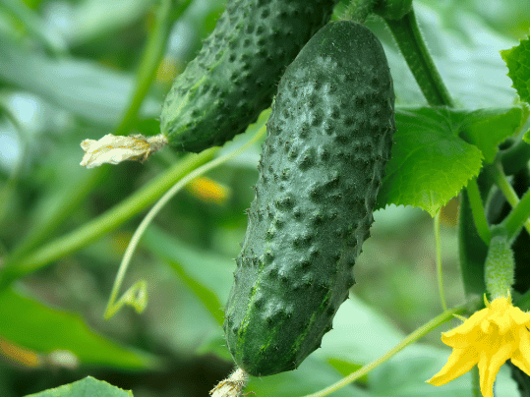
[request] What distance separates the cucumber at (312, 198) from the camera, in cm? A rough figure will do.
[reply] 35 centimetres
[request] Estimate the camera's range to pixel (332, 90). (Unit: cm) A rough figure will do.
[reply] 35 centimetres
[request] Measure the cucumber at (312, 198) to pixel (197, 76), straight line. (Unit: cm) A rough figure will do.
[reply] 6 centimetres
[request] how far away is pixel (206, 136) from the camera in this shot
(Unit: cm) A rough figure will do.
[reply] 38 centimetres
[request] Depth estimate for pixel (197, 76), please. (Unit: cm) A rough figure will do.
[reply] 38 centimetres
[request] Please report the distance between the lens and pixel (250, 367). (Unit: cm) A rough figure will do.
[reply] 36 centimetres
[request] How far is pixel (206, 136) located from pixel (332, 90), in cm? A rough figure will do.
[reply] 5 centimetres
